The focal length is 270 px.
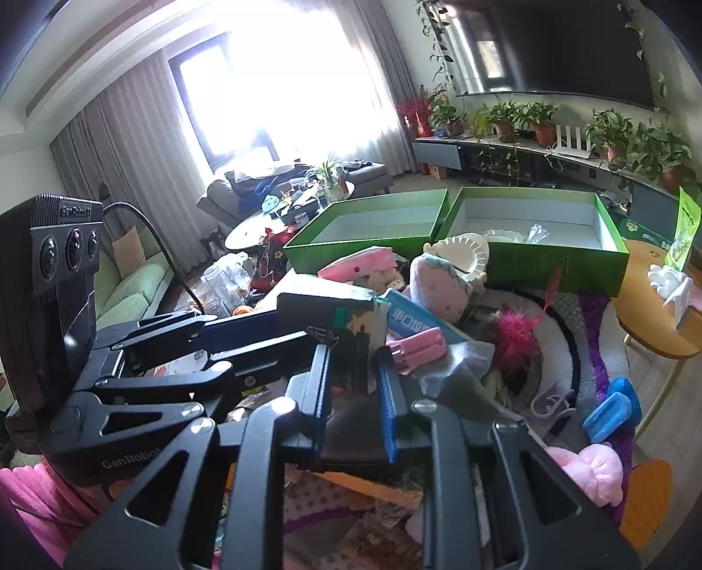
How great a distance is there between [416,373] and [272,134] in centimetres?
272.1

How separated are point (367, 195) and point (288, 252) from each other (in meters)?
1.68

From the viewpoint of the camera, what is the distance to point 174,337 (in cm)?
12.6

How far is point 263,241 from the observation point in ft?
2.98

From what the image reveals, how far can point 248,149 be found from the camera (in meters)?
2.25

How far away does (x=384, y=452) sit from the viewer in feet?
0.49

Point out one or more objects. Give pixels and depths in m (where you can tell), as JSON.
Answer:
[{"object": "pink plush", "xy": [592, 469]}, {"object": "pink feather toy", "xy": [513, 341], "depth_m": 0.194}, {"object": "pink clip", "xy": [417, 346], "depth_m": 0.175}, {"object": "blue booklet", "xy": [417, 319], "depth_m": 0.203}]

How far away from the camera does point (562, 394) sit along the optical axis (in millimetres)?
175

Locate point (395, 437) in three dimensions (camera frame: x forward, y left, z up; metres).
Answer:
(0.069, -0.012, -0.044)

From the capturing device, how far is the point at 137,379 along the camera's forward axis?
3.04 inches

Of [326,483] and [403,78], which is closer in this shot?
[326,483]

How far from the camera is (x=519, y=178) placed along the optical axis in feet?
4.61

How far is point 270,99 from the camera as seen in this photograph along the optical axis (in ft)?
6.75

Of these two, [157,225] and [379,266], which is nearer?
[379,266]

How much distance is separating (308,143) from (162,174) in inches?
58.57

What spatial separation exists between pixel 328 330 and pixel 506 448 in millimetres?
90

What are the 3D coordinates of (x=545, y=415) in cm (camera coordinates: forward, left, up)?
(16.4, -16.2, -11.0)

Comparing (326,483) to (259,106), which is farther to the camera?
(259,106)
